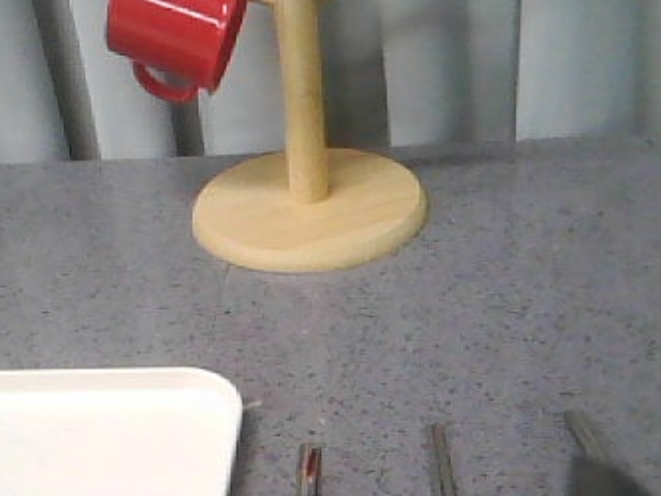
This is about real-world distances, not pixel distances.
The straight-line distance between the point at (282, 461) and the point at (34, 290) is 21.3 centimeters.
In the real scene, the point at (268, 346) and the point at (292, 423) are separated by 6.4 centimeters, point to point.
Comparing how far the point at (292, 423) and the point at (523, 135) are from the camera, the farther is the point at (523, 135).
Of the point at (135, 461) and the point at (34, 290), nearest the camera position is the point at (135, 461).
